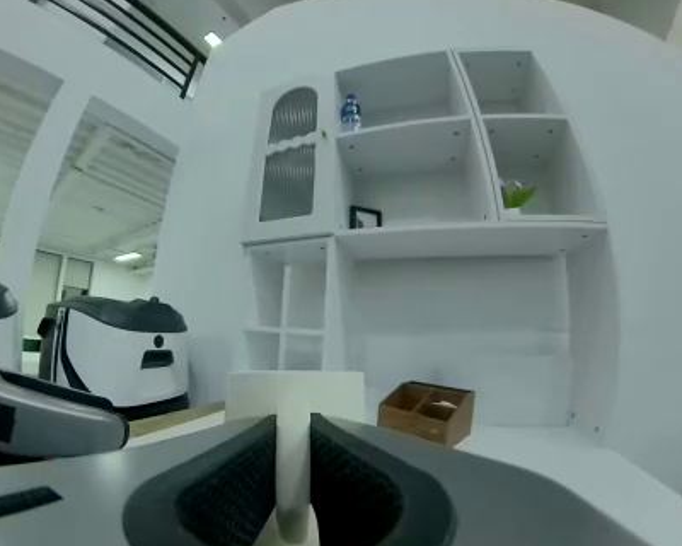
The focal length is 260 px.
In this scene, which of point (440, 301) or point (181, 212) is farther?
point (181, 212)

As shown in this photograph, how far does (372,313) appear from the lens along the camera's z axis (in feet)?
2.848

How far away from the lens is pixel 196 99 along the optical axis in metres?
1.754

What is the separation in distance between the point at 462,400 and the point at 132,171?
3.158 metres

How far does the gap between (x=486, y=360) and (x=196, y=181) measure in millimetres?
1752

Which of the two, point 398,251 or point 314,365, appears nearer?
point 398,251

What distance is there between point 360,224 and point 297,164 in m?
0.278

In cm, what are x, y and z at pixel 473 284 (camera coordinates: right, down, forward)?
(41.7, 3.1, 79.1)

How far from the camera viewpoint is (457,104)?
2.422ft

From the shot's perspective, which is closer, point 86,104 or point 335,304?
point 335,304

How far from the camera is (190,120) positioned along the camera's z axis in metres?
1.702

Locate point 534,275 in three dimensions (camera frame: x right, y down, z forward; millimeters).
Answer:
(606, 1, 735)

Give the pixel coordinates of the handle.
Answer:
(290, 485)

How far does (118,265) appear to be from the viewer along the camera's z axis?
15.610 feet

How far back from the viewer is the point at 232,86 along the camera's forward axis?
1563mm

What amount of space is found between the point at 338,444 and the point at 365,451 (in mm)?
13

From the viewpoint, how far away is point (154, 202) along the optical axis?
2.661m

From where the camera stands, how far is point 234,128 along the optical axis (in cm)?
141.4
